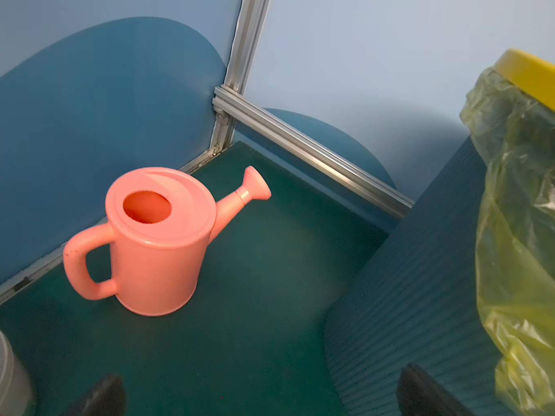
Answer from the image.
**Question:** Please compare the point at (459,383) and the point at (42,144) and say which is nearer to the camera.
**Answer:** The point at (459,383).

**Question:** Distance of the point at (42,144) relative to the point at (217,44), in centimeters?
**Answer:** Around 29.1 centimeters.

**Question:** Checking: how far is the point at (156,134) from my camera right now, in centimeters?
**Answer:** Around 38.6 centimeters.

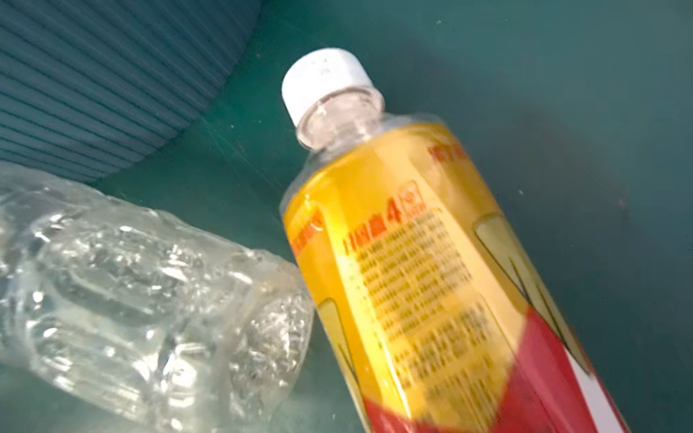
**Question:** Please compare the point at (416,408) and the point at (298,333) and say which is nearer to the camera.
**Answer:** The point at (416,408).

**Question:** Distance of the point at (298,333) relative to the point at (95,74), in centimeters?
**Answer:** Around 10.5 centimeters.

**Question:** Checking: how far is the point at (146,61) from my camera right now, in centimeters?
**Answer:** Around 19.2 centimeters.

